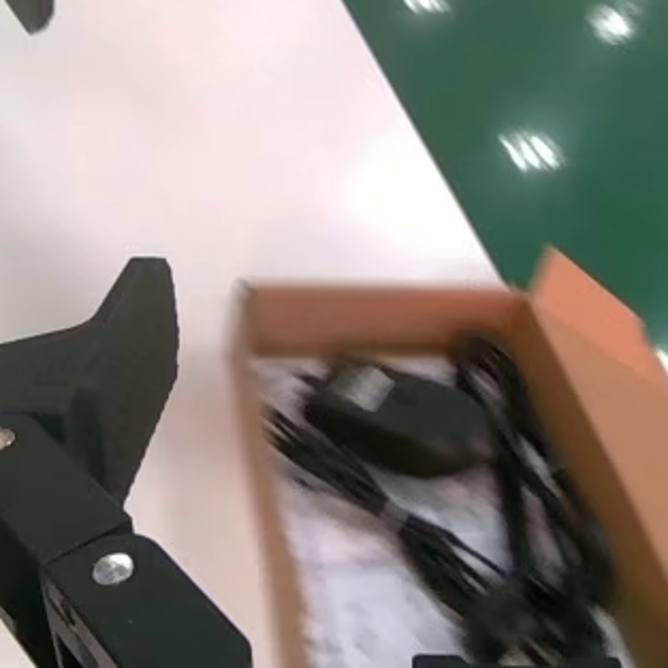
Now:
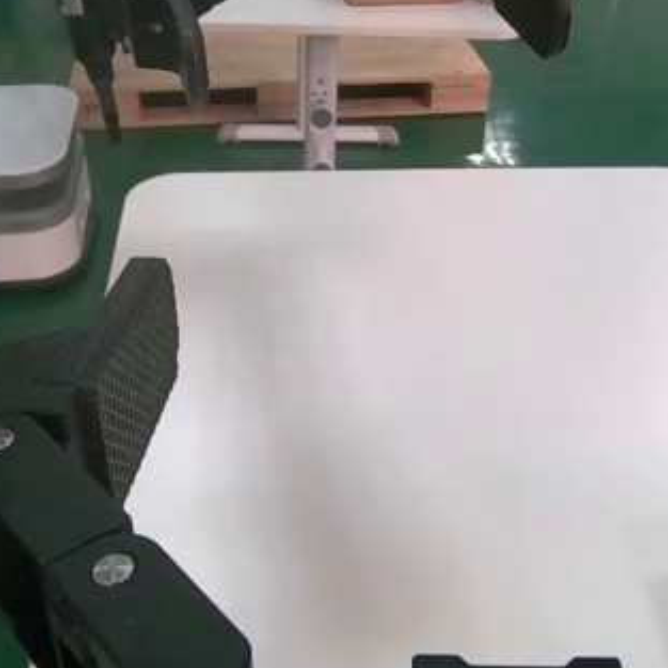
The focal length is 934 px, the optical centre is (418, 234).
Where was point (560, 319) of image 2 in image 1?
[144, 108]
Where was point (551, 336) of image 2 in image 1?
[130, 124]
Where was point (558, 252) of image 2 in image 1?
[159, 42]
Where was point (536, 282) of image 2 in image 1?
[127, 69]
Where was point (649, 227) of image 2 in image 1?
[267, 28]
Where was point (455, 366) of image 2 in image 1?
[8, 145]
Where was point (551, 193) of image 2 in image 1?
out of view
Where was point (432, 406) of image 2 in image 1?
out of view
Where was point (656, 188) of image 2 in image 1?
out of view
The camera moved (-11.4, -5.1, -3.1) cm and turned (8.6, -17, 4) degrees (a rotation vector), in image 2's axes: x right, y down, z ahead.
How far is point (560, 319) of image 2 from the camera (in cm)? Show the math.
Same point in image 1: (144, 108)
Lens distortion: small
With the camera's turn undone = (144, 108) rotated by (-8.6, 17, -4) degrees = (427, 261)
Shift in x = 427 - 560 = -133 px
Pixels from centre = 427 - 418 = 9 px
Depth = (focal length * move right - pixels from centre * move ahead) / shift = (934 * (-11.4) - 9 * (-3.1)) / (-133) = (-10647.6 - (-27.9)) / (-133) = -10619.7 / (-133) = 79.8 cm
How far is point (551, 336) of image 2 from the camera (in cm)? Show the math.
Same point in image 1: (130, 124)
Lens distortion: small
With the camera's turn undone = (130, 124) rotated by (-8.6, 17, -4) degrees = (415, 277)
Shift in x = 415 - 551 = -136 px
Pixels from centre = 415 - 418 = -3 px
Depth = (focal length * move right - pixels from centre * move ahead) / shift = (934 * (-11.4) - (-3) * (-3.1)) / (-136) = (-10647.6 - 9.3) / (-136) = -10656.9 / (-136) = 78.4 cm
